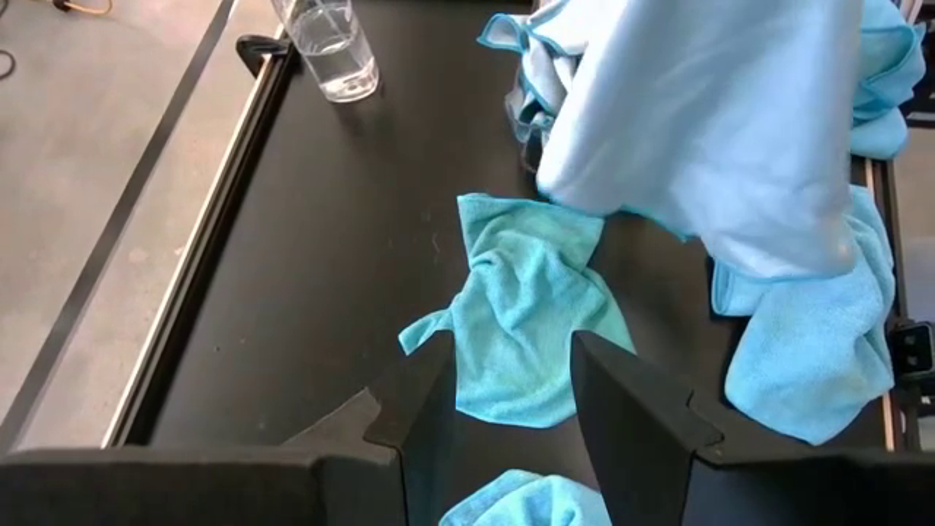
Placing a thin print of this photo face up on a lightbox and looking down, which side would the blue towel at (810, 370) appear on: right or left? right
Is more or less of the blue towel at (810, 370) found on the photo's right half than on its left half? more
